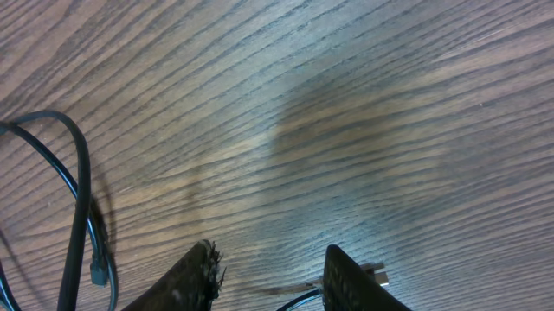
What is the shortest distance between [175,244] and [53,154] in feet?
0.36

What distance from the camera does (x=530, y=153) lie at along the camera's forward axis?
14.7cm

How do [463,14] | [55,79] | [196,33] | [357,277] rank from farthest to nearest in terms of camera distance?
[55,79], [196,33], [463,14], [357,277]

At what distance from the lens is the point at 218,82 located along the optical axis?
16.6cm

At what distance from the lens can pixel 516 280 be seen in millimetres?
164

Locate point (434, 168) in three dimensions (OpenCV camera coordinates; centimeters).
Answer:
(9.1, 0.8, 15.7)

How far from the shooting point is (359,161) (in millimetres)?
164

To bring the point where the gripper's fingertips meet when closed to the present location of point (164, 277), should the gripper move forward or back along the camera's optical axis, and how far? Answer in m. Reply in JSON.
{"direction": "back", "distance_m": 0.026}

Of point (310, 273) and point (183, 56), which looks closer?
point (183, 56)

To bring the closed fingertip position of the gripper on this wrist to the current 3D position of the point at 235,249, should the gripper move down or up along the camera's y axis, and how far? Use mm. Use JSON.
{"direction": "down", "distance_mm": 30}

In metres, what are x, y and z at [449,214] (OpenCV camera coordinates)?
(0.102, 0.035, 0.162)

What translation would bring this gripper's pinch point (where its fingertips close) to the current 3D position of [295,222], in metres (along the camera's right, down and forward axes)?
(0.014, 0.009, 0.085)

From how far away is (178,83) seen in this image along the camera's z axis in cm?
17.1

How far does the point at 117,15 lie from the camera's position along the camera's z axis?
0.547ft

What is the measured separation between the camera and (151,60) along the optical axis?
170 mm

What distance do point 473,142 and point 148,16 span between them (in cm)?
19.7

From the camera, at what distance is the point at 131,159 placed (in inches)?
7.43

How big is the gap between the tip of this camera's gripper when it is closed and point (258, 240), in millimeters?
96

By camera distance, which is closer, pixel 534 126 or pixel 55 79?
pixel 534 126

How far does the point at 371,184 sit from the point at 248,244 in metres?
0.09

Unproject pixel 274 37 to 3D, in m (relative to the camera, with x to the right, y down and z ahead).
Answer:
(0.000, -0.065, 0.155)

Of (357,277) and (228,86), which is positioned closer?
(357,277)

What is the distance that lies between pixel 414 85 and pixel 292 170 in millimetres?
82

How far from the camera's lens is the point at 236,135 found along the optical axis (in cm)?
17.2

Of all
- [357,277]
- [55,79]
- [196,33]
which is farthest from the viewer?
[55,79]

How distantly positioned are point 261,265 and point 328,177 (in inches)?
3.07

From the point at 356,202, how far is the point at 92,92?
0.599 ft
